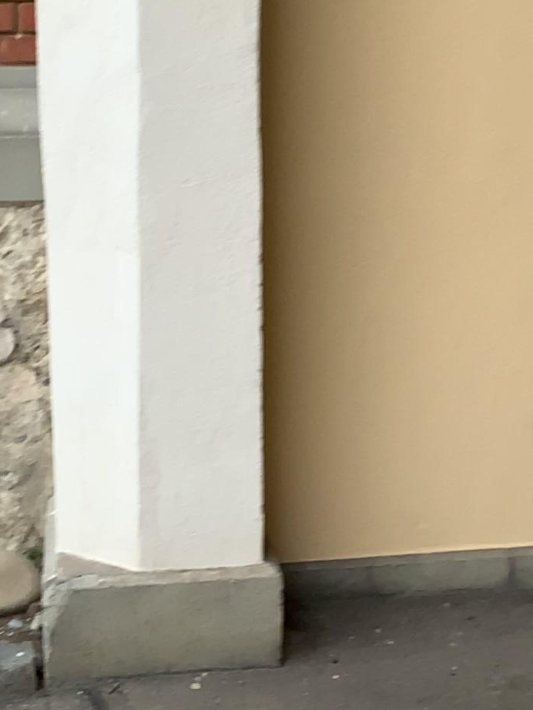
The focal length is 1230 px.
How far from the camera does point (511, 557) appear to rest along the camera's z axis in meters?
3.01

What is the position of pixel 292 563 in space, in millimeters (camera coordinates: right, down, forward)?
(58, 479, 2922)

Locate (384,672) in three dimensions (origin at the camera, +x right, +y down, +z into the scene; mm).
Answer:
(242, 655, 2654)

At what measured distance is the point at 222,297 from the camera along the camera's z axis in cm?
246

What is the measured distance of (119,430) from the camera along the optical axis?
251 centimetres

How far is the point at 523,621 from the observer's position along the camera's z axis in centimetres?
286

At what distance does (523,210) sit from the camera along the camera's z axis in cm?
278

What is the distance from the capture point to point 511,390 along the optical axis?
290cm

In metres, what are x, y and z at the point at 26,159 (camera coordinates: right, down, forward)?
(-0.55, -0.45, 2.75)

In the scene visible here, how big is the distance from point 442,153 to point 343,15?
380 millimetres

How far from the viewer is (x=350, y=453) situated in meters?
2.88

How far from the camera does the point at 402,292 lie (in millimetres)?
2791

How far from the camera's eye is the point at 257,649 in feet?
8.75
